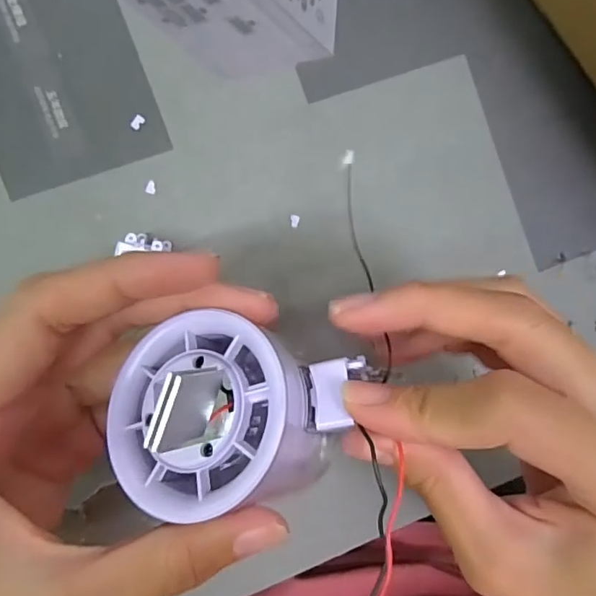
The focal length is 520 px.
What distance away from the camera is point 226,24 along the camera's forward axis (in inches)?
9.02

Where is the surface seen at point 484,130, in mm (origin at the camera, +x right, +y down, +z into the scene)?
(89, -80, 235)

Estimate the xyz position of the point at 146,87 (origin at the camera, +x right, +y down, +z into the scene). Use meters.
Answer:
(-0.066, -0.093, 0.230)

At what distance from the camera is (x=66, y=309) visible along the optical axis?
137 millimetres

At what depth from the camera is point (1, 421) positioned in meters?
0.137

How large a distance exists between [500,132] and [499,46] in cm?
4.0

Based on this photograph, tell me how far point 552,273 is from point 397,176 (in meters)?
0.090

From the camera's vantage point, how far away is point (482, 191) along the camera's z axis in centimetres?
23.8

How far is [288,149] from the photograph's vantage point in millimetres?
232

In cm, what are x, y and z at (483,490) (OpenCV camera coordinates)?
(5.6, 5.7, 15.3)

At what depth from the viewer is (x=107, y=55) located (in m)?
0.229

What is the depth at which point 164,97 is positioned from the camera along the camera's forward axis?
0.756 feet

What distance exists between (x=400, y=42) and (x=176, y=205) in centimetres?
12.6

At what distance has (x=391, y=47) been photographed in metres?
0.231

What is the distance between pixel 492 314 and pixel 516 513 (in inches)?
2.40

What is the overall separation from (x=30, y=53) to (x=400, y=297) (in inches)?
7.60

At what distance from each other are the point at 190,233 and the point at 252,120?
0.057 meters

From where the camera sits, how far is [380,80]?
232 millimetres
